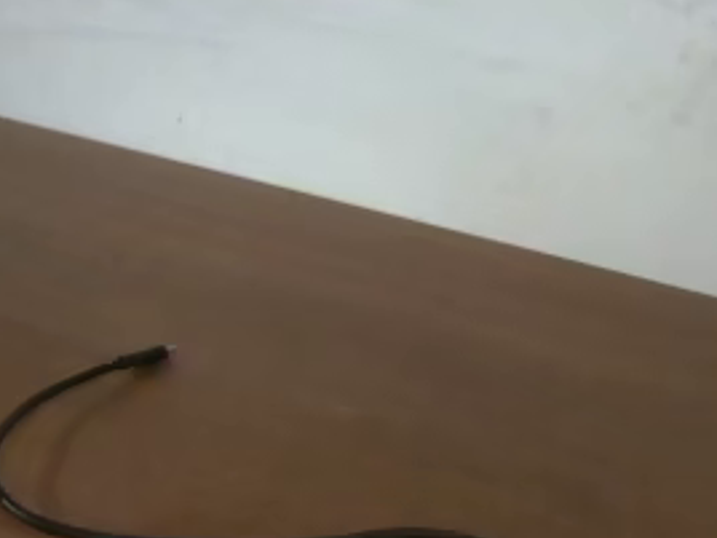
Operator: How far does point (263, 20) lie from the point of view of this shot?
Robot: 24.6 in
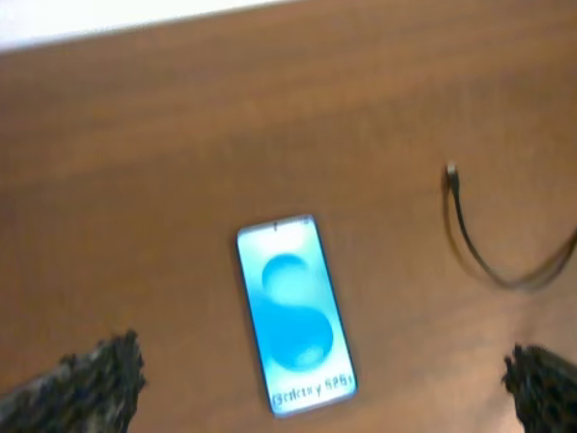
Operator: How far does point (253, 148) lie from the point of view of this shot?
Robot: 16.0 in
